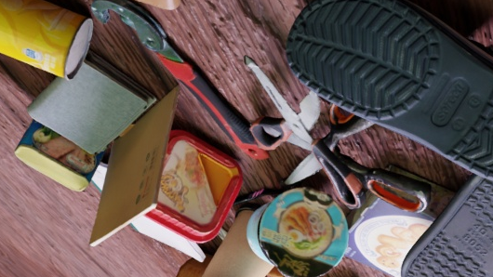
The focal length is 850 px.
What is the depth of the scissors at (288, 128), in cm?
86.5
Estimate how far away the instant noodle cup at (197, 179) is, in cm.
106.5
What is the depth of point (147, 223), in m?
1.219
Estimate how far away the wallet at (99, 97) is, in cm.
100.0
